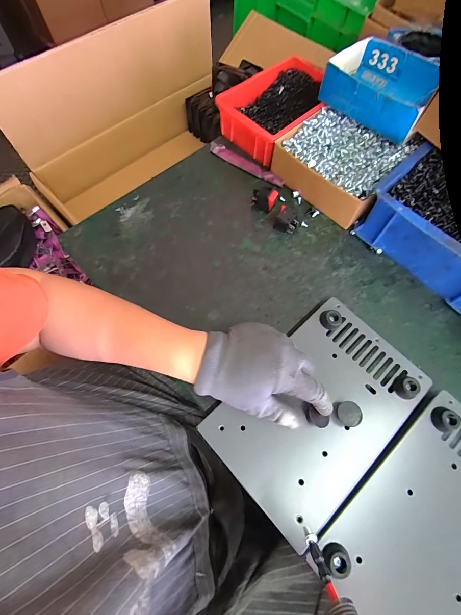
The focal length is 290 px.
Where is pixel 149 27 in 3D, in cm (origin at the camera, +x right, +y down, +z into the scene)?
(-16.8, -58.3, 60.4)

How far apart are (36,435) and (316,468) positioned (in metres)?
0.254

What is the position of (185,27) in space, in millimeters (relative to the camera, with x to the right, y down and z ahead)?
(-102, -635, 659)

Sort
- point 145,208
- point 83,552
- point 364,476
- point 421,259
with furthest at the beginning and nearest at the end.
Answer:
point 145,208
point 421,259
point 364,476
point 83,552

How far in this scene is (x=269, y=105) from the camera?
1.671 feet

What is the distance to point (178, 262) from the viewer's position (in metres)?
0.406

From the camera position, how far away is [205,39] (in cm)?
70.1

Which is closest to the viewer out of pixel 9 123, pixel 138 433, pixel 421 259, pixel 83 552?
pixel 83 552

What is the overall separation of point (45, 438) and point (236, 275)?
0.898 ft

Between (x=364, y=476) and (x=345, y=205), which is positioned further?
(x=345, y=205)

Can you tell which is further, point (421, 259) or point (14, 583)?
point (421, 259)

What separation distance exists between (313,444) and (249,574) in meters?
0.226

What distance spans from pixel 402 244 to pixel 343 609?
1.226 feet

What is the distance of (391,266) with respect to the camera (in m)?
0.409

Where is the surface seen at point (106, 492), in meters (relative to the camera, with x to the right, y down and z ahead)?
(-0.106, 0.160, 0.250)

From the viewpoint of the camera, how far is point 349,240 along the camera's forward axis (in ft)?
1.401

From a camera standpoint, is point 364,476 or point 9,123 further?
point 9,123

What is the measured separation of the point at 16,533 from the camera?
18.1 centimetres

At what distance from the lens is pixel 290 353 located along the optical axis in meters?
0.276

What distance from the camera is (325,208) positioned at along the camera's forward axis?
0.432 m

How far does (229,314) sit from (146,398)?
168 millimetres

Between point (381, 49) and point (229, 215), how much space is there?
13.61 inches

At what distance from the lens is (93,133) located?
2.197 feet
